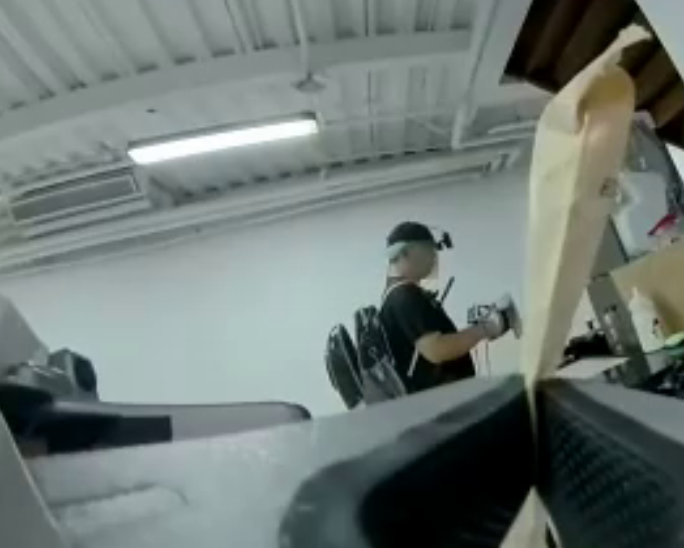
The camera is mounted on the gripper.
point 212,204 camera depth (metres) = 3.50
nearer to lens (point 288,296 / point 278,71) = point 278,71
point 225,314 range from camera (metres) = 3.63
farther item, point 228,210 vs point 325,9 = point 228,210
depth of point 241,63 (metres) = 2.27
